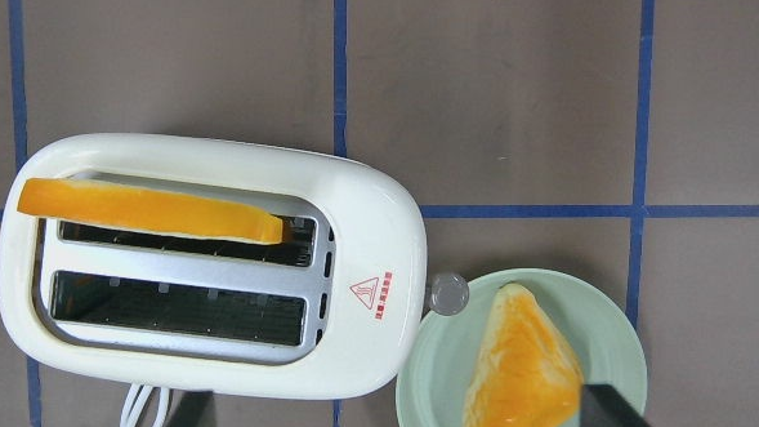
can u tell if the toaster located at 311,315 is left or right of gripper left
Forward distance along the gripper's axis, fingertips to the toaster located at 311,315? approximately 15.0cm
